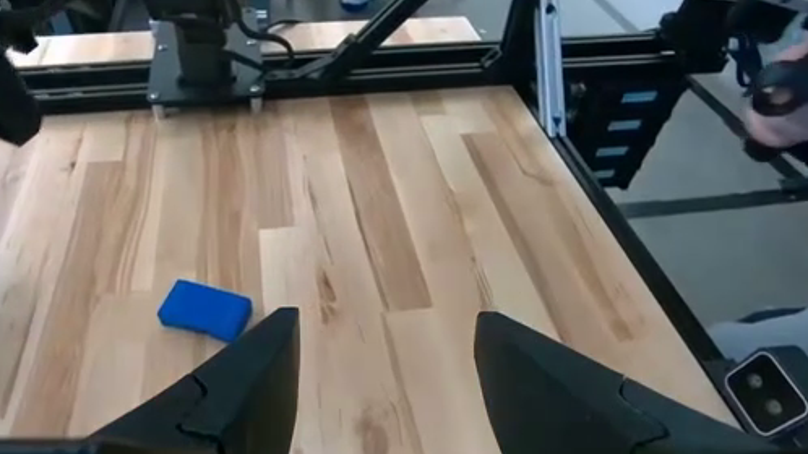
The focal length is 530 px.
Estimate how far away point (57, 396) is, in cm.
35.7
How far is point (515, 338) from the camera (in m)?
0.090
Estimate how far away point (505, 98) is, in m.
0.619
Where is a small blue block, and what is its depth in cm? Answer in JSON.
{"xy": [205, 310], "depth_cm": 38.8}
